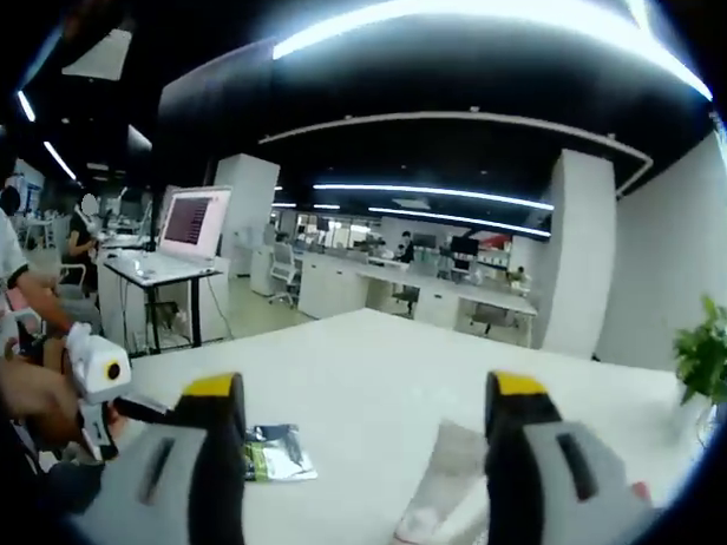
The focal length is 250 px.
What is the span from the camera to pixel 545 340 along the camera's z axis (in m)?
2.003

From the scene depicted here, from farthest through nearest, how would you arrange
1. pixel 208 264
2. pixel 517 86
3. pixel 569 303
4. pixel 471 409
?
pixel 569 303
pixel 517 86
pixel 208 264
pixel 471 409

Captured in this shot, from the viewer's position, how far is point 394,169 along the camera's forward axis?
14.054 feet

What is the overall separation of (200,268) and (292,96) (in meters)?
2.888

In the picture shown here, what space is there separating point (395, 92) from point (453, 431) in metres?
2.831

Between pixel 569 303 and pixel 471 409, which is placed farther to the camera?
pixel 569 303

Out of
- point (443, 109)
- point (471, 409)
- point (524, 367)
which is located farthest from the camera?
point (443, 109)

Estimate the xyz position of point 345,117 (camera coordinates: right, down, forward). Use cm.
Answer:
(-23.6, -202.2, 278.4)

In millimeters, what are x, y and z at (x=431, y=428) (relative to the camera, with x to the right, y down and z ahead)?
(128, 295, 390)

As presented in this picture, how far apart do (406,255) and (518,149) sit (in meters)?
3.059

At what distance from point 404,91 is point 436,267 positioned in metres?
3.466

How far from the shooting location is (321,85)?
2.172 m

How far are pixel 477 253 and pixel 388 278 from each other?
289.7cm

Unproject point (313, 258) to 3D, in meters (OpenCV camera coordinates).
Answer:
(-0.641, -0.174, 3.137)

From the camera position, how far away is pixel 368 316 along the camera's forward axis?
3.655ft

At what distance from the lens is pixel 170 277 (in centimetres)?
46.5

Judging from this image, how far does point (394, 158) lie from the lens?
3.876 meters

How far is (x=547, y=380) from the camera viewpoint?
1.906 ft

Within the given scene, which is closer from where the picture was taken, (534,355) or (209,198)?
(209,198)

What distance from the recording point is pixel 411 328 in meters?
1.019

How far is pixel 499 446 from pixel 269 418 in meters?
0.410

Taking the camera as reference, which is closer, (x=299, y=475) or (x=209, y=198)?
(x=299, y=475)

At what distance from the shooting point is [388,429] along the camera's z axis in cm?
38.2
